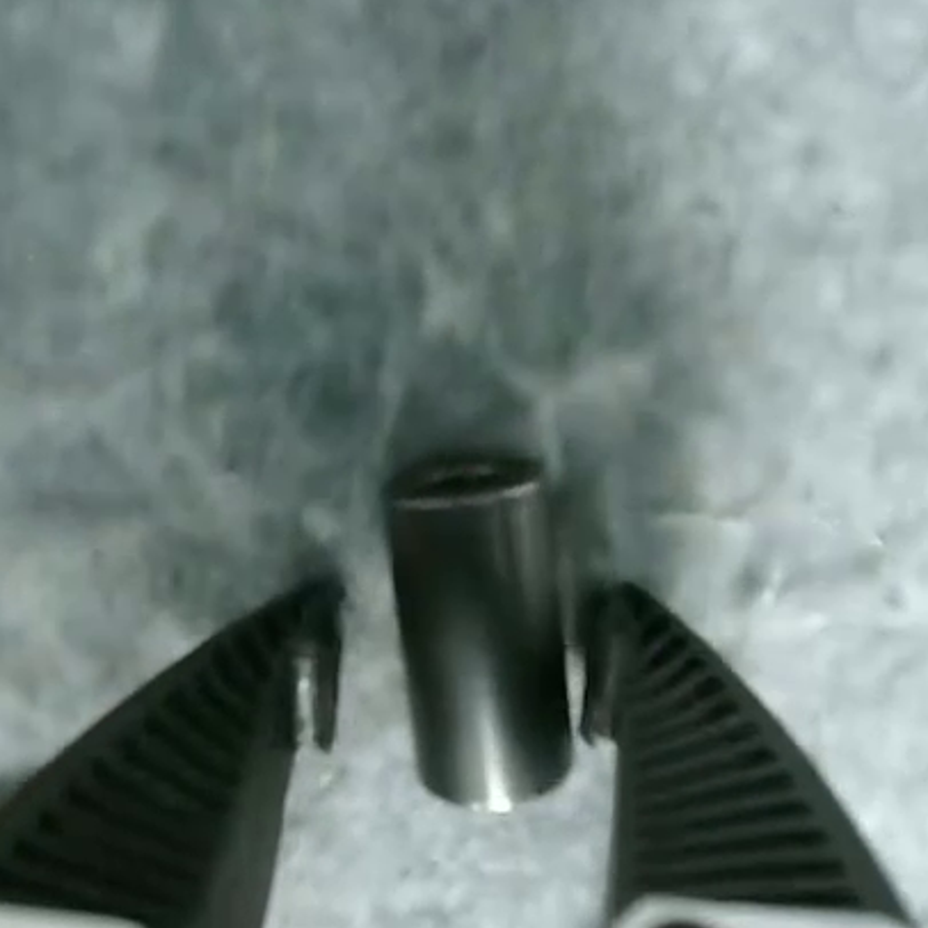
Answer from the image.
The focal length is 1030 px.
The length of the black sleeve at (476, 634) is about 3.4 centimetres.
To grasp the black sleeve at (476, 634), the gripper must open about 1.6 centimetres.
